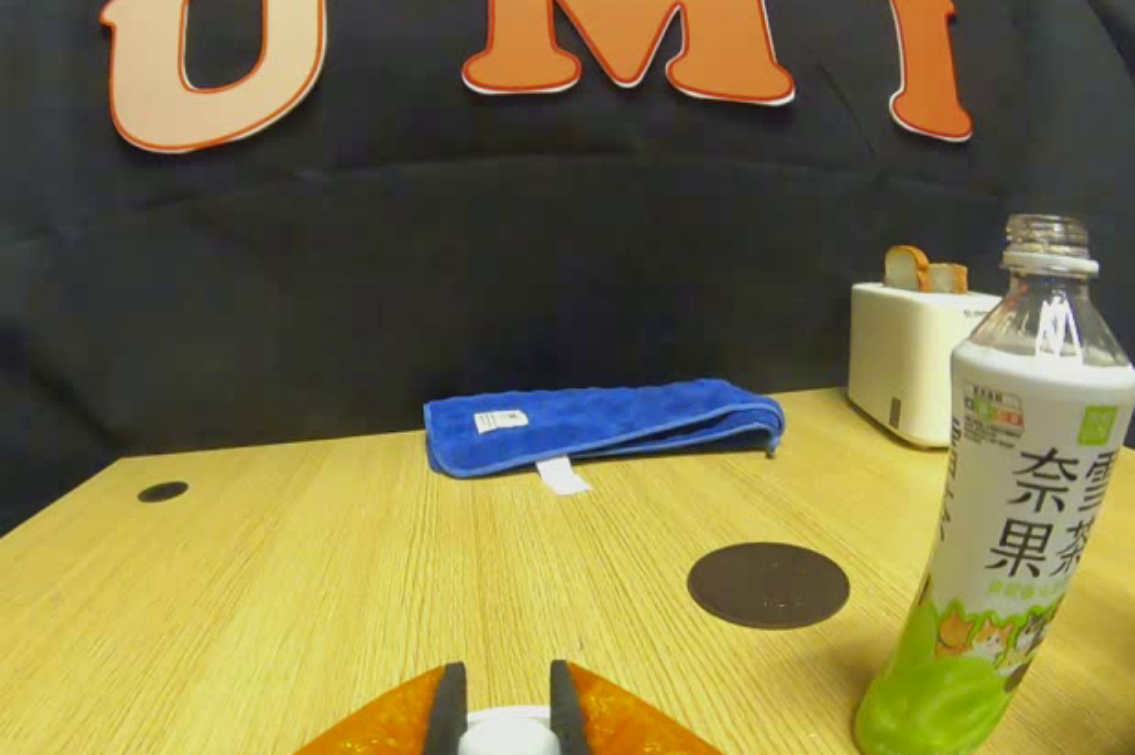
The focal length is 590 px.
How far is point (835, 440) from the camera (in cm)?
52.6
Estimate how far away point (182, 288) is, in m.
0.577
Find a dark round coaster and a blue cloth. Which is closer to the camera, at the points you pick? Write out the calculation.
Dark round coaster: at (771, 587), depth ≈ 30.9 cm
Blue cloth: at (584, 422), depth ≈ 57.4 cm
Compare the depths: 30.9 < 57.4
Closer to the camera: dark round coaster
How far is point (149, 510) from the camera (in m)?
0.495
